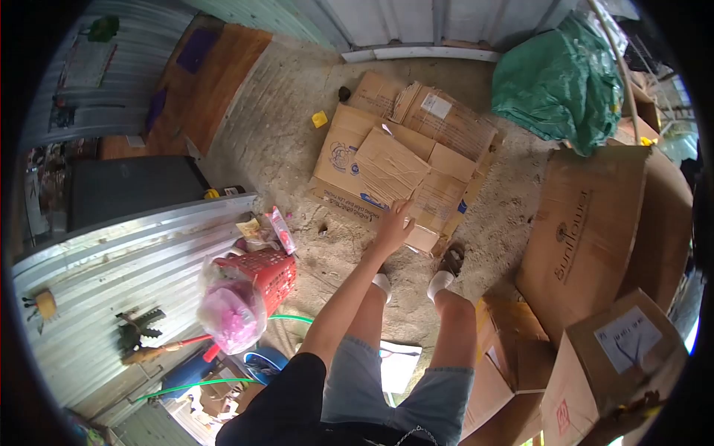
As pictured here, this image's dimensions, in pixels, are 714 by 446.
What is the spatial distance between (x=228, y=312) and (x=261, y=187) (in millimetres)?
661

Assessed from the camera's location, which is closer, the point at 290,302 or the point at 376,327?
the point at 376,327

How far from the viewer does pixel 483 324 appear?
2.582 ft

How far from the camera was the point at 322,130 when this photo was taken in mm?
949

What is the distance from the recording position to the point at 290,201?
106.7cm

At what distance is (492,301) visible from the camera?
0.867 meters

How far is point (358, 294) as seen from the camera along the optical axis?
1.406 ft

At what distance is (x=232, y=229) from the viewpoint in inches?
42.07

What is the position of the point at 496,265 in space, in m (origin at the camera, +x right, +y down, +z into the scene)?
(0.614, 0.178, 0.893)

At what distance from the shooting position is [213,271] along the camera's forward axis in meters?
0.794

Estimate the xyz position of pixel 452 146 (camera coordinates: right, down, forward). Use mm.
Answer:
(333, -291, 743)

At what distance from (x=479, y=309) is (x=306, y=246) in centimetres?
87.9

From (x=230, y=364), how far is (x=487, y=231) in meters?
2.359

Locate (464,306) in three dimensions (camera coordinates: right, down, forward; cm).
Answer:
(27.4, 20.9, 53.0)

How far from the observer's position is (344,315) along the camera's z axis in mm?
391

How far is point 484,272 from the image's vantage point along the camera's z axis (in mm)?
916

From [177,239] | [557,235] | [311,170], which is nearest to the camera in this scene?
[557,235]

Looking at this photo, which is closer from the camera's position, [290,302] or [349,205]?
[349,205]

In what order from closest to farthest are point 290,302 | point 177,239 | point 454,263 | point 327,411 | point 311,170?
point 327,411, point 177,239, point 454,263, point 311,170, point 290,302

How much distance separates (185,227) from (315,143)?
66.4 cm

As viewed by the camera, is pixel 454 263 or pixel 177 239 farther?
pixel 454 263

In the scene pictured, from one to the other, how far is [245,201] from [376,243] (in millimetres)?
807

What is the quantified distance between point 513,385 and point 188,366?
232.8cm
